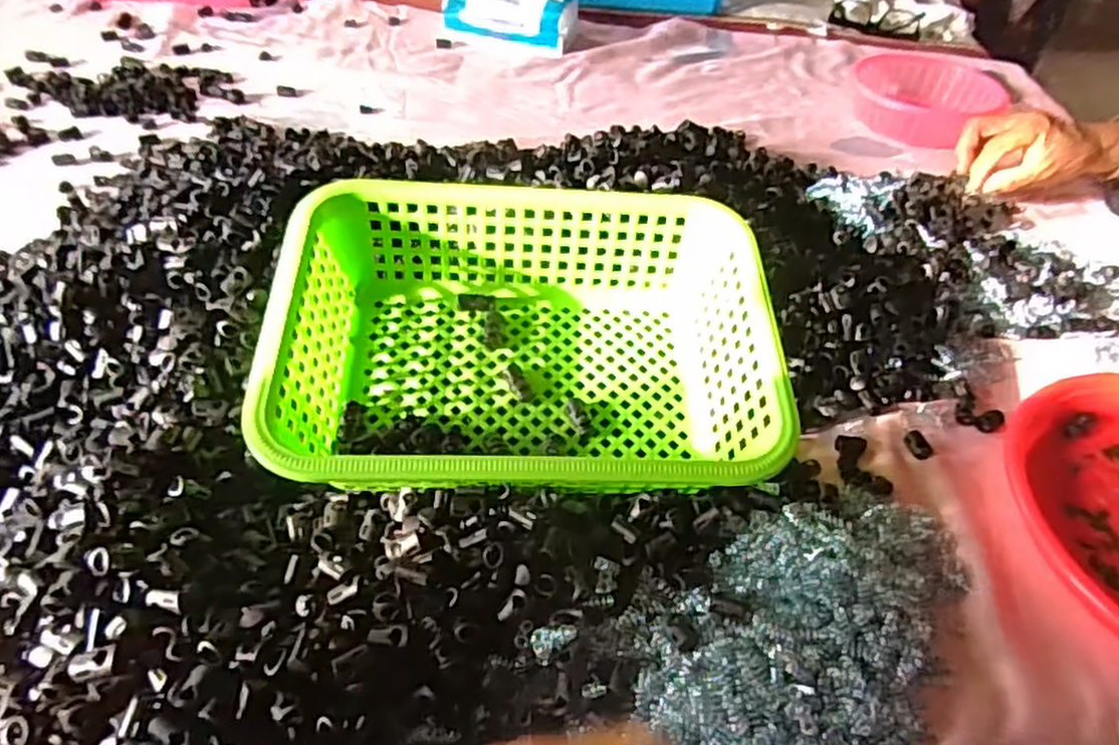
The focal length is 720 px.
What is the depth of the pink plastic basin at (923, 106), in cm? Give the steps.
Endpoints: (854, 85), (1015, 101)
True size ≈ 19.8 cm
Size in pixels = √((1015 - 854)² + (101 - 85)²) = 162 px
Distance = focal length × true size / size in pixels = 720 × 19.8 / 162 = 88.0 cm
